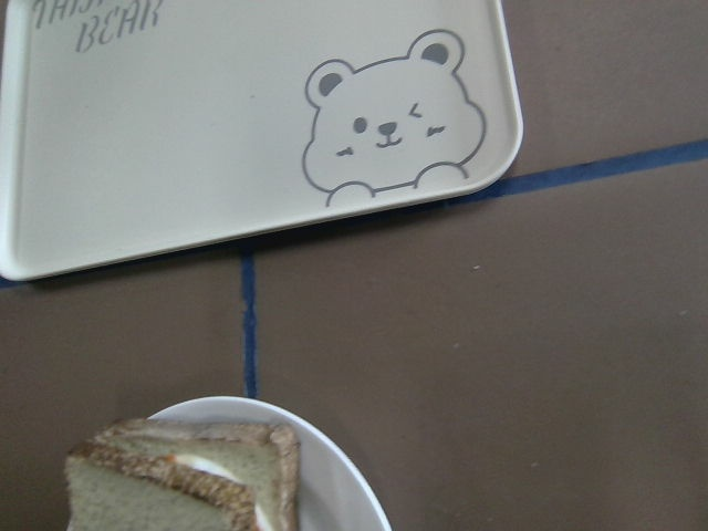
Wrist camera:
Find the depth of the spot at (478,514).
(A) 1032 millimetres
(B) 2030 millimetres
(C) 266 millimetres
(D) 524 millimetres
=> C
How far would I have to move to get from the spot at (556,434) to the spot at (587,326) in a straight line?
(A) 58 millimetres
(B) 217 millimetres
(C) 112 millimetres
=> A
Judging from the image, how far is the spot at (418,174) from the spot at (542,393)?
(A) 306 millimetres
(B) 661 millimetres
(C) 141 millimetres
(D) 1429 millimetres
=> C
